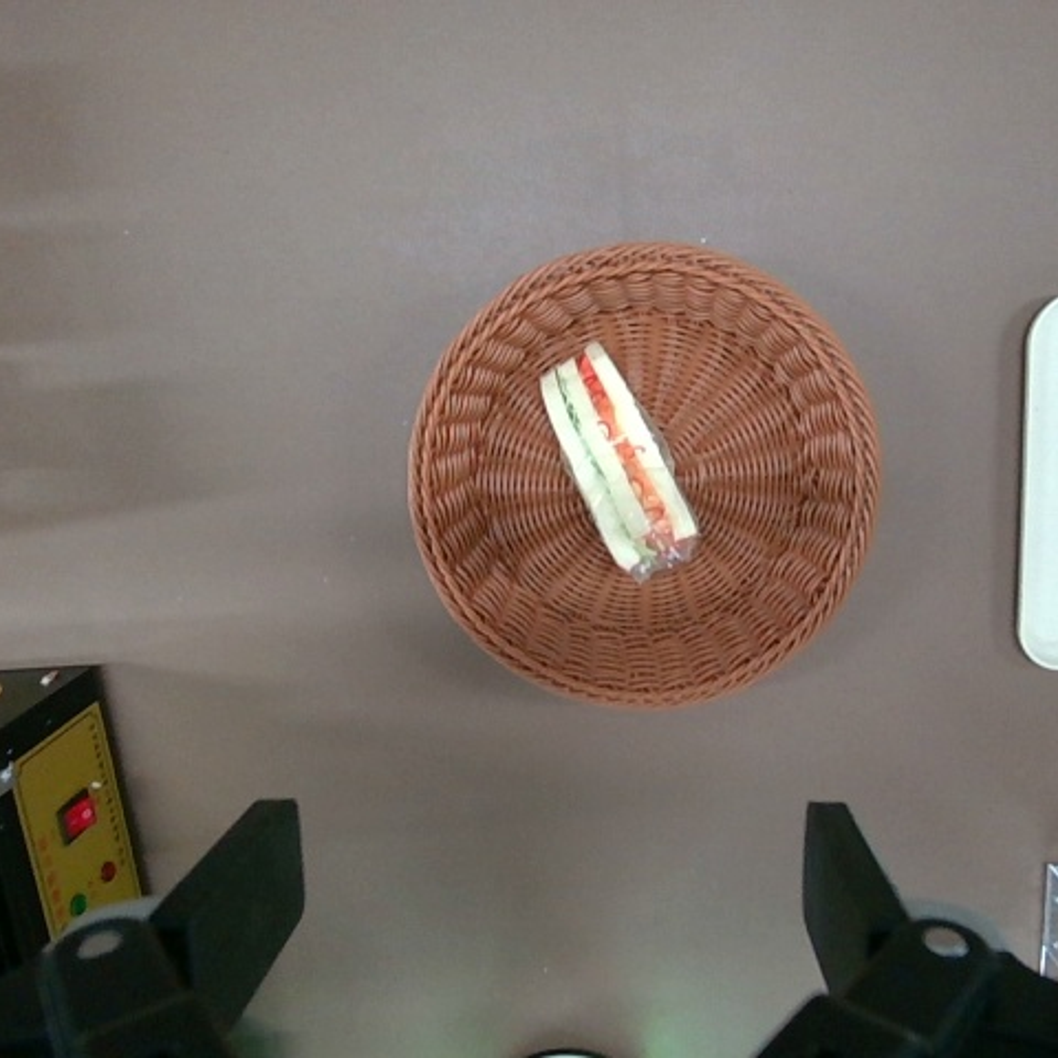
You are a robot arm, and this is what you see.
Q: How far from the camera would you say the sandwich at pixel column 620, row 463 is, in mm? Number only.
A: 483
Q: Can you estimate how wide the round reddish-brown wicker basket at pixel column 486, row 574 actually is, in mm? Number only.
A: 289
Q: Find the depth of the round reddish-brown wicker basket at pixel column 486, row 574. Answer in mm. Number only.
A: 570
